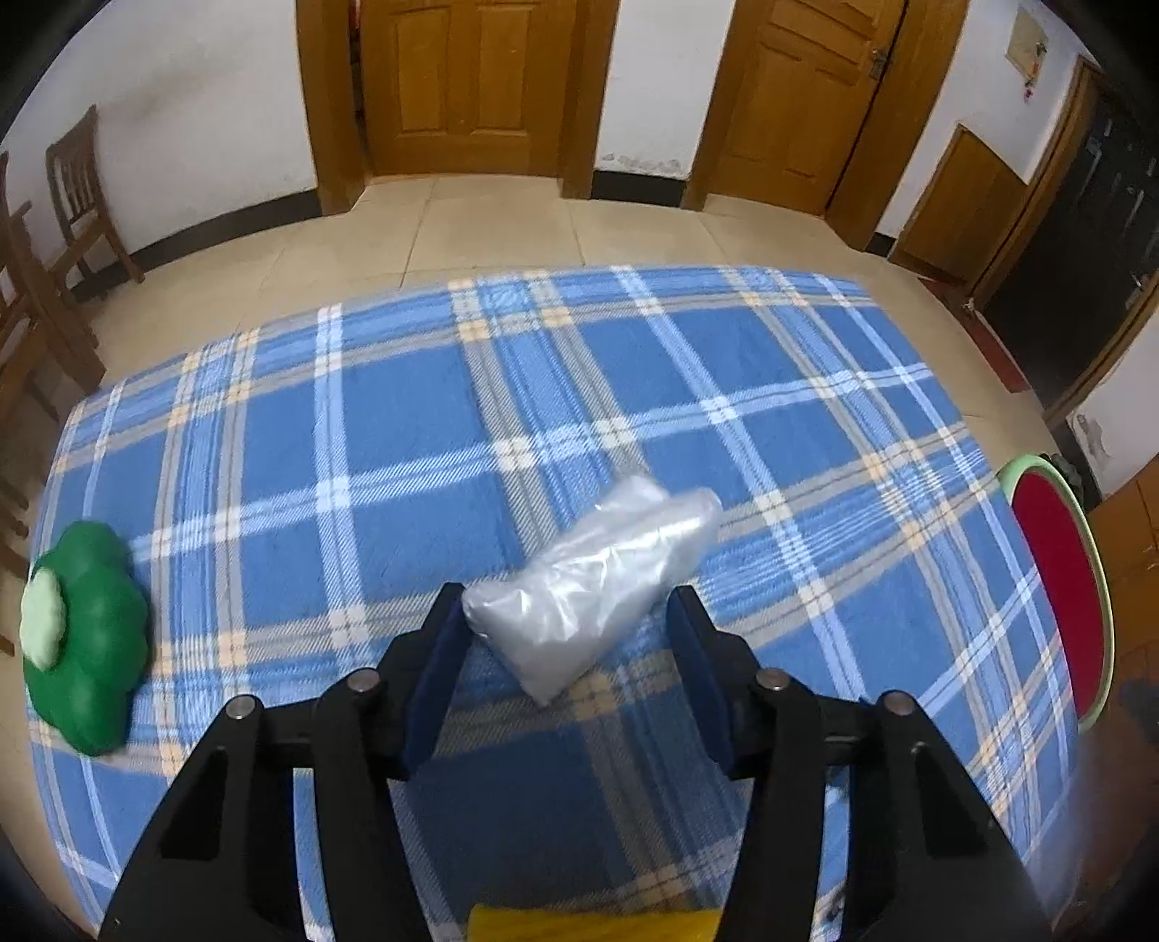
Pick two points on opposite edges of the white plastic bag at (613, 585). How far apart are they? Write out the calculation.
Actual size ≈ 3.0 cm
Endpoints: (568, 531), (641, 619)
Size in pixels = √((641 − 568)² + (619 − 531)²) = 114 px
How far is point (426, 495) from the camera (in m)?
0.144
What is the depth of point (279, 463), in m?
0.144
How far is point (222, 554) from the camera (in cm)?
12.3
